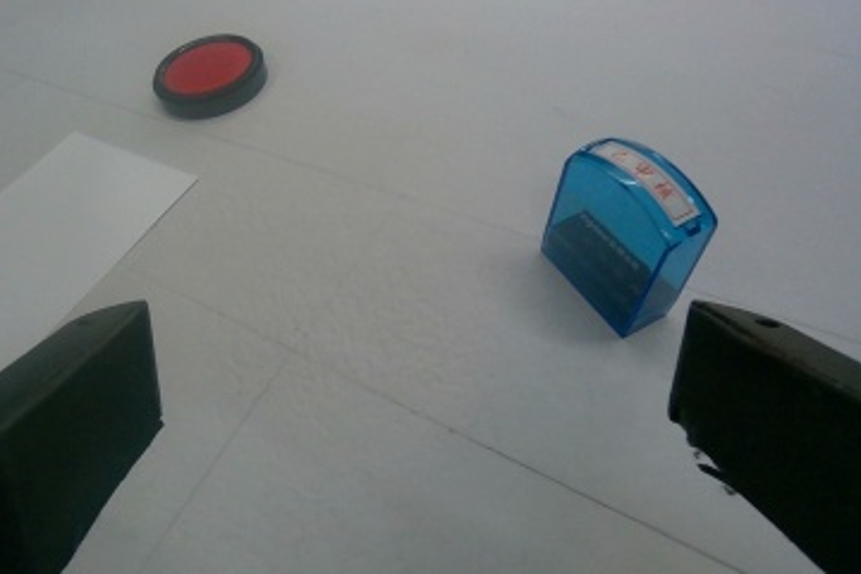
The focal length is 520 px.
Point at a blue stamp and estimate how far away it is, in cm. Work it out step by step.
Position in the image: (632, 230)
Edge pixels: (565, 168), (683, 286)
Apparent span = √((683 - 565)² + (286 - 168)²) = 167 px
Physical span ≈ 5.6 cm
Distance = focal length × physical span / apparent span = 520 × 5.6 / 167 = 17.4 cm
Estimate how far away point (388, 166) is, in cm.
26.0
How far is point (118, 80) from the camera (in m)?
0.35
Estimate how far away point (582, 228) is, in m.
0.18
